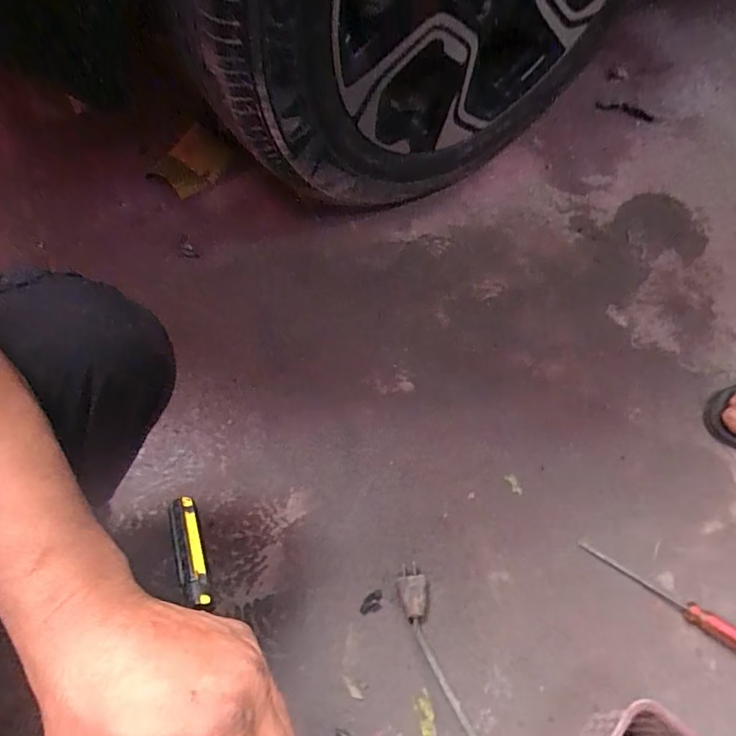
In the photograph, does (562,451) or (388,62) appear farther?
(562,451)

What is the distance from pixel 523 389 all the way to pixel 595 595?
0.903ft

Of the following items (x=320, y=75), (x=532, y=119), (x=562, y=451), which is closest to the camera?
(x=320, y=75)

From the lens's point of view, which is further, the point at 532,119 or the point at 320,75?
the point at 532,119

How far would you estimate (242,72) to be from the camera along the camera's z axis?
1.659 feet

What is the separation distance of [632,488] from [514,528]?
17.4 cm

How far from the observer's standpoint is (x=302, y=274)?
2.775ft

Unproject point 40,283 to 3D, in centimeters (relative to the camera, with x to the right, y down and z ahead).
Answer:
(-23.5, -6.1, 37.2)

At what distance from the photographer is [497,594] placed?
0.629 meters

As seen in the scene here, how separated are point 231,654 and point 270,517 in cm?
42.3

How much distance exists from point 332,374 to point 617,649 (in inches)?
18.94

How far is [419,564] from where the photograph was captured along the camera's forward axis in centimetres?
63.7

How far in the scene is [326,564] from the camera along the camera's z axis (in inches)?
24.66

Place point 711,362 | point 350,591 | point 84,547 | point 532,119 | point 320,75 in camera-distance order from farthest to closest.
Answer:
1. point 532,119
2. point 711,362
3. point 350,591
4. point 320,75
5. point 84,547

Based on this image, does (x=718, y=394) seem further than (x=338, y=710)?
Yes

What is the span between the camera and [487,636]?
1.995 feet

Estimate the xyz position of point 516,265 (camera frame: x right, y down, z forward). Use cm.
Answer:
(24.4, -16.9, 86.7)

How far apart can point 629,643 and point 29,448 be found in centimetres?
65.1

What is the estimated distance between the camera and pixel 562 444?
71.9 cm

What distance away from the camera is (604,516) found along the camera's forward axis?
675 millimetres

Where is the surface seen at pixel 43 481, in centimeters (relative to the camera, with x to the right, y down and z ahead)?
(-15.8, 5.6, 25.2)

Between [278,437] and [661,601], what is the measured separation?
512 mm

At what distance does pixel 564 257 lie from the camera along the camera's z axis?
876mm
